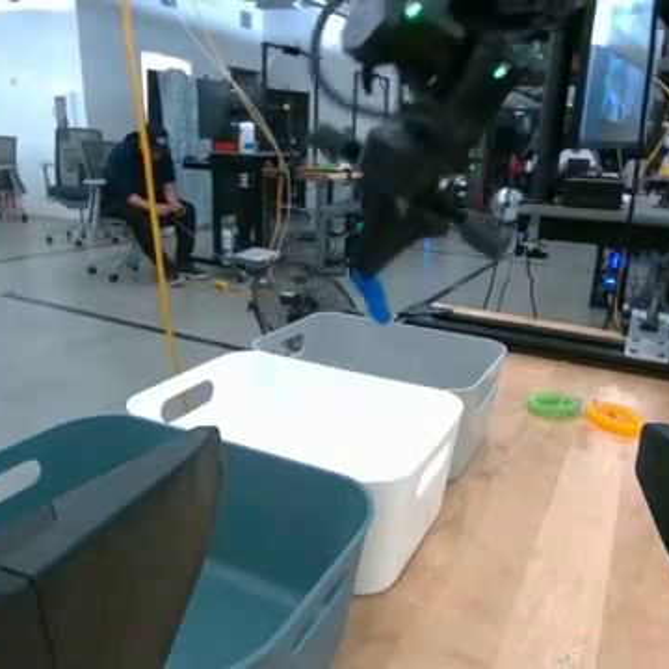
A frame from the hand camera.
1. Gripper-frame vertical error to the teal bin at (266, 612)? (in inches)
down 7.5 inches
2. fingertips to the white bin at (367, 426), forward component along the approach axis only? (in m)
0.305 metres
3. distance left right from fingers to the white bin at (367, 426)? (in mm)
left 13 millimetres
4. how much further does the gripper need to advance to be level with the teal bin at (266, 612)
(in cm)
15.5 centimetres
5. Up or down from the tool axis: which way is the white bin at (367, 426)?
down
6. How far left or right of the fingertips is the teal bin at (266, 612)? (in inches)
left 2.6 inches
